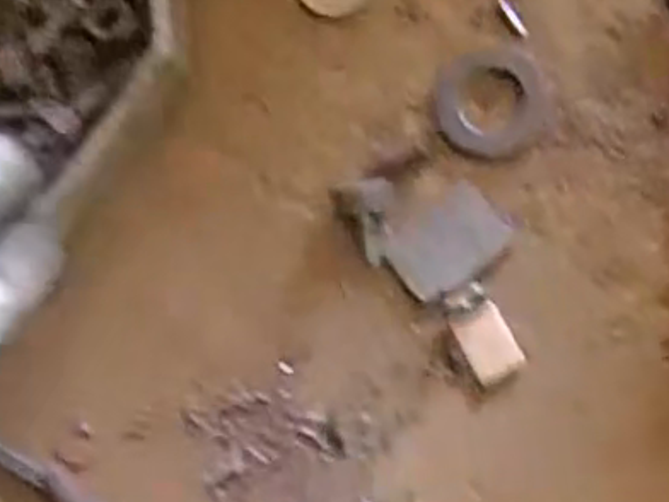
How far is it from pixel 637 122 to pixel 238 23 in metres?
0.168

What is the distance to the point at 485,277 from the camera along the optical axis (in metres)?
0.441

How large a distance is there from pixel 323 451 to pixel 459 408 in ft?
0.189

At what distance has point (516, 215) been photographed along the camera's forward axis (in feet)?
1.452

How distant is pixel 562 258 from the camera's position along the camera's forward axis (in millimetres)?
438

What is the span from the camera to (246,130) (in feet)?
1.520

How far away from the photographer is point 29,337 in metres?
0.456

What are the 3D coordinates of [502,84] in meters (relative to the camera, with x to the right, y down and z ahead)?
(0.068, -0.067, 0.447)

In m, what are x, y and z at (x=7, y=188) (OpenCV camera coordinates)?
(-0.108, -0.021, 0.372)

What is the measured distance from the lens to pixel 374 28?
460mm

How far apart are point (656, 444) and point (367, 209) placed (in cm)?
14.6

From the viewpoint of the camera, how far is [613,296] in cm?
43.3

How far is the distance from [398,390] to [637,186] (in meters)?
0.124

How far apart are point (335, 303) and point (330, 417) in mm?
46

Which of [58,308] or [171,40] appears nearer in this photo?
[171,40]

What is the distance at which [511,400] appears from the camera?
436mm

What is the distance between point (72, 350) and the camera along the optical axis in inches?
17.97

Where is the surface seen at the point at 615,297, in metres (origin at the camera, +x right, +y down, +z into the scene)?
(0.111, 0.018, 0.433)

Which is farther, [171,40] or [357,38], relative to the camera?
[357,38]

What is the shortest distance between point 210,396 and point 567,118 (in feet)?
0.600
